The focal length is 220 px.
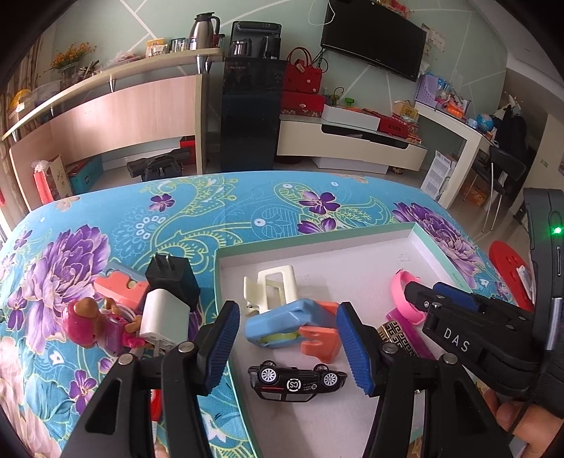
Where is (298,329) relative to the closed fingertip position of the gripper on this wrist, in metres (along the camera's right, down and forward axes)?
(0.008, 0.017, 0.000)

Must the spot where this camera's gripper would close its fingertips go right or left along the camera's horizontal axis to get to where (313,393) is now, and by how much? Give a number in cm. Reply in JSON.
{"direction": "right", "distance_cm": 1.9}

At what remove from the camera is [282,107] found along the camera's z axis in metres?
1.174

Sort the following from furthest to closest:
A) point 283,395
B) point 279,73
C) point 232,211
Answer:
1. point 279,73
2. point 232,211
3. point 283,395

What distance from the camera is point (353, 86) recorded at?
1.274 metres

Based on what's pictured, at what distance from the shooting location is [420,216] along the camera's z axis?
357 mm

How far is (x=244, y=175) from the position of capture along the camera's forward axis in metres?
0.362

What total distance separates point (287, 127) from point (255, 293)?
1.193m

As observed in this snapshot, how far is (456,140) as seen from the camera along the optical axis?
5.690ft

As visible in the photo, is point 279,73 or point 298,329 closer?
point 298,329

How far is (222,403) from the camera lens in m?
0.135

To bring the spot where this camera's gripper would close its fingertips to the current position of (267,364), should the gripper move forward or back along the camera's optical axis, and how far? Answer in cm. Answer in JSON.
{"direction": "forward", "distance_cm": 2.6}

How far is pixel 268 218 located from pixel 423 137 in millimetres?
2211

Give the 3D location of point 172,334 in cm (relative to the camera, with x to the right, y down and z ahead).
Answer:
(-9.1, 6.9, 14.8)

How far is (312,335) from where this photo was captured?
12.9 centimetres

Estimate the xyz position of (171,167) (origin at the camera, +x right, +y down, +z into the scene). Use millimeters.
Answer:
(-580, -410, 935)

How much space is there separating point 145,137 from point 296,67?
3.447 feet

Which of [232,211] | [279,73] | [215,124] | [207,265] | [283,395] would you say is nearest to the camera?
[283,395]

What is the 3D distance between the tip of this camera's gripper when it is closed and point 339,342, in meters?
0.048

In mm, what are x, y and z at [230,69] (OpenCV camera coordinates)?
(-274, -884, 773)

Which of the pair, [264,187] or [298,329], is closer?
[298,329]

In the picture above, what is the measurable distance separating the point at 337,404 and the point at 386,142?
5.513ft

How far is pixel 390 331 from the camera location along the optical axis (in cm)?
17.7

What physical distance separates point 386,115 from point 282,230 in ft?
6.296

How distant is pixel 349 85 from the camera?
126.4 centimetres

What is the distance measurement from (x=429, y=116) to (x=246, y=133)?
158.4 centimetres

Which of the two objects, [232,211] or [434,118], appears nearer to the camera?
[232,211]
